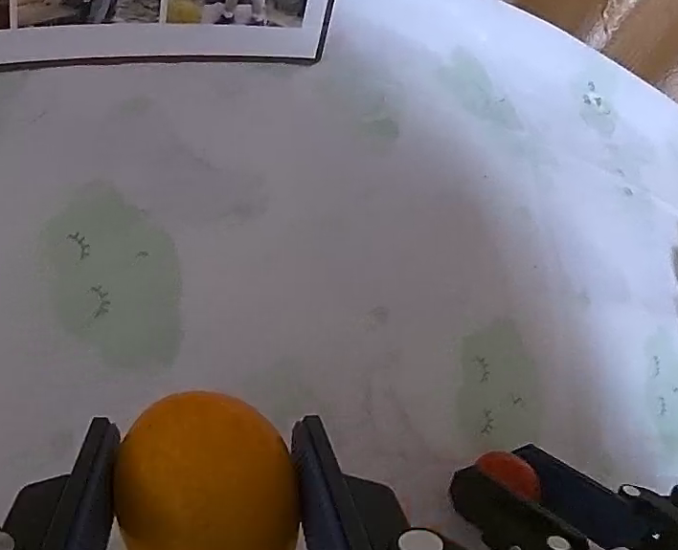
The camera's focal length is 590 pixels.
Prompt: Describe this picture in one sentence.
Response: Black gripper jaws hold a round orange object over a white surface with pale green patches, with a smaller reddish object in another black gripper at the right and part of a dark-edged sheet of pictures at the top left.

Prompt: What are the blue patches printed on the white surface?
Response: The patches on the white surface are pale green, not blue, and some have small dark marks that look like little faces.

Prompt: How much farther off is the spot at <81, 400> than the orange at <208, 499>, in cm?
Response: Around 6.4 cm

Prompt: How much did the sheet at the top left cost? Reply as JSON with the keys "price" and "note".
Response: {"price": null, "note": "The price can't be told from the photo."}

